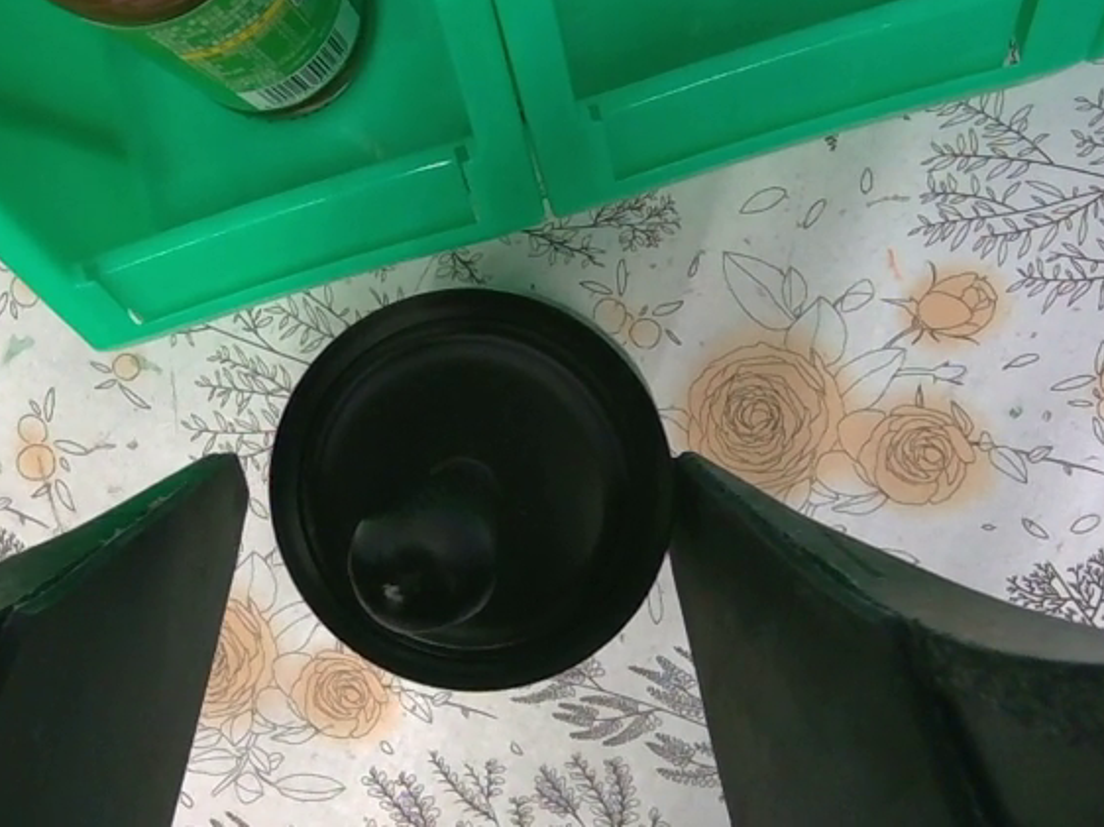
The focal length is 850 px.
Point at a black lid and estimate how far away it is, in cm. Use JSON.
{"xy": [472, 458], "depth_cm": 12.0}
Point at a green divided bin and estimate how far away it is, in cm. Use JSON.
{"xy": [600, 55], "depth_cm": 22.4}
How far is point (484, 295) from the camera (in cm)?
12.7
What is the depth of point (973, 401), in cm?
21.9
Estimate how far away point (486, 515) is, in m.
0.10
